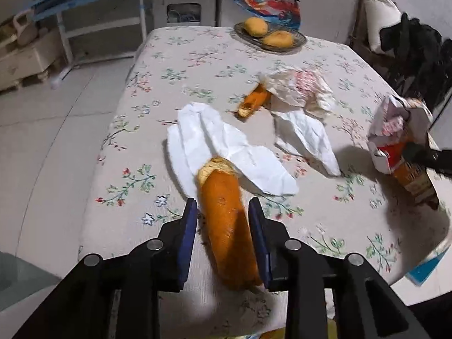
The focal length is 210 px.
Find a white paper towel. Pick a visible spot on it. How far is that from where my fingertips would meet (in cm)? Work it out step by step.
Where the fingertips would meet: at (220, 206), depth ≈ 13.1 cm
White paper towel: at (300, 134), depth ≈ 19.1 cm
Ahead = object depth − fingertip depth = 19.1 − 13.1 = 6.0 cm
Right of the fingertips ≈ 7.5 cm
Down from the fingertips ≈ -5.0 cm
Straight-line distance = √(ahead² + right² + down²) = √(6.0² + 7.5² + (-5.0)²) = 10.8 cm
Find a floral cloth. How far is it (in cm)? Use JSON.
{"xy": [361, 212], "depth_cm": 15.6}
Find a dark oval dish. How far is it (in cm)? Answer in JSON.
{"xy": [300, 40], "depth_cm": 37.0}
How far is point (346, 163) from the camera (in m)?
0.195
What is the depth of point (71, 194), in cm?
59.1
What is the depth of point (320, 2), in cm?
96.1
